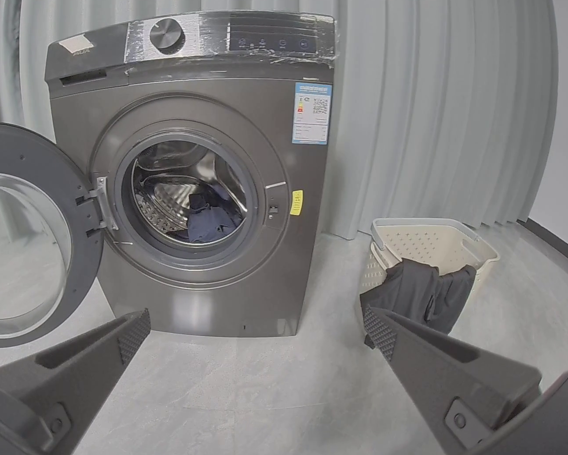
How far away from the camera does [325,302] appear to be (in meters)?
0.868

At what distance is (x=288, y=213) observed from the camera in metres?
0.478

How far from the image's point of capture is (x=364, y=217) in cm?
124.6

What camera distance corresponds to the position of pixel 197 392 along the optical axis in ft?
1.726

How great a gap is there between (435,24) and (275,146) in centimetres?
113.3

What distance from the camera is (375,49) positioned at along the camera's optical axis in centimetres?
76.8

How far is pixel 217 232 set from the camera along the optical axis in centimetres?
65.9

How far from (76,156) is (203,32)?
0.370 m

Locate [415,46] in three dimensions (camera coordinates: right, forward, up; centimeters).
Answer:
(61.7, 76.0, 77.0)

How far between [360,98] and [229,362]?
112.2 cm

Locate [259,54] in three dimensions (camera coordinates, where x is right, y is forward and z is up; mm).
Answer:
(-33, 305, 279)

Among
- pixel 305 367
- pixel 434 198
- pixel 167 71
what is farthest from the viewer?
pixel 434 198

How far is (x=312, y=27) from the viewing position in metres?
0.300

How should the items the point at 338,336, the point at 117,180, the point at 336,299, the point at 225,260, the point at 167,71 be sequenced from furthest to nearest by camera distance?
the point at 336,299 > the point at 338,336 > the point at 225,260 > the point at 117,180 > the point at 167,71

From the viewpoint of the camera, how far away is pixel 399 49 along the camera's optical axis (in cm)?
79.6

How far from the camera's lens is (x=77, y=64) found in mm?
251

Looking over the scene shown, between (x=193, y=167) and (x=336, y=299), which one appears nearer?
(x=193, y=167)

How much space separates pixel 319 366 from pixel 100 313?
760 millimetres

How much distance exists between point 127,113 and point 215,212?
428mm

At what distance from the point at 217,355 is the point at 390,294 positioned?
514 mm

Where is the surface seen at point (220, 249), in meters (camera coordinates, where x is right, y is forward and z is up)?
(-0.155, 0.550, -0.055)

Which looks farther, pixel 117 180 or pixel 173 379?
pixel 173 379

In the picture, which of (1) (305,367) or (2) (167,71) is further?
(1) (305,367)
